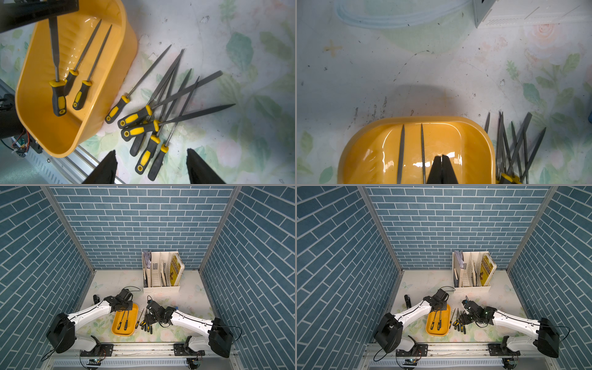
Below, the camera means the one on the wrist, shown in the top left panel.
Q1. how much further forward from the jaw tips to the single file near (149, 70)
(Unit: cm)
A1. 11.9 centimeters.

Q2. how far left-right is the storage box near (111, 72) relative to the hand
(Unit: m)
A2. Left by 0.049 meters.

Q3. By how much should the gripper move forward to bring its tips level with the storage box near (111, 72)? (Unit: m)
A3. 0.073 meters.

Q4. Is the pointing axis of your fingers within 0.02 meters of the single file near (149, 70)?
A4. No.

